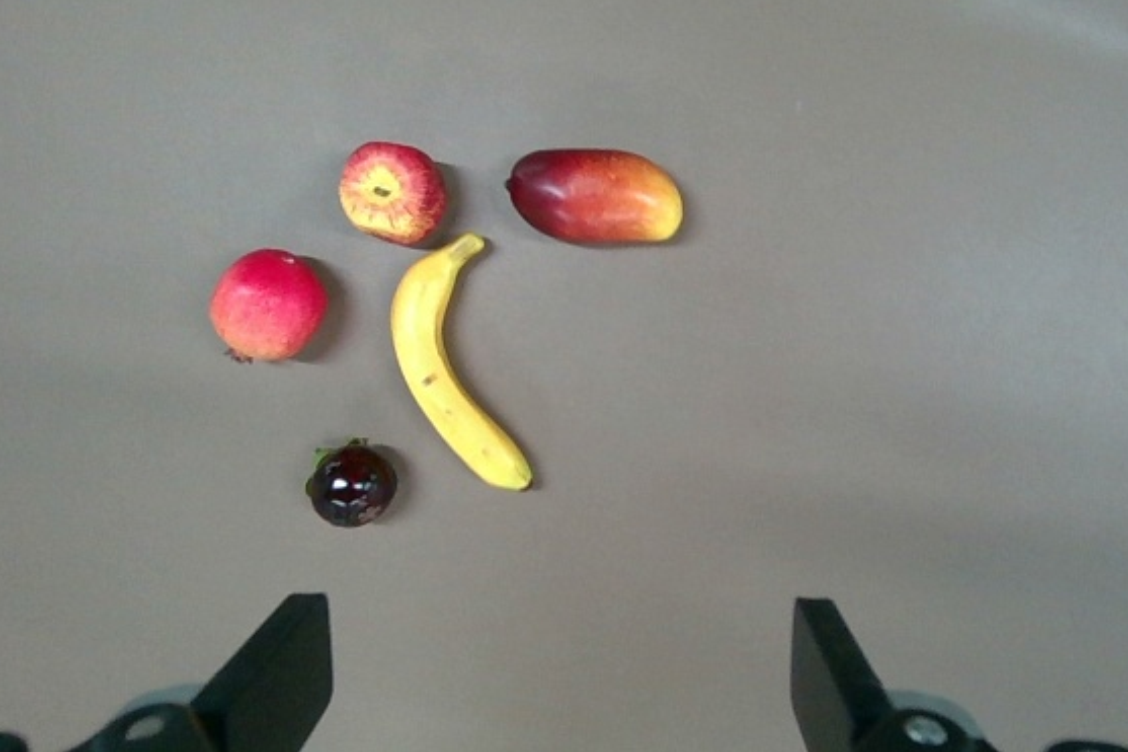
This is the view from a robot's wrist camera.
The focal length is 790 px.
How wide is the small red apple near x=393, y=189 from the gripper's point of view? approx. 7.0 cm
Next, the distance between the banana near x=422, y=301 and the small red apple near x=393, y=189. approx. 8.1 cm
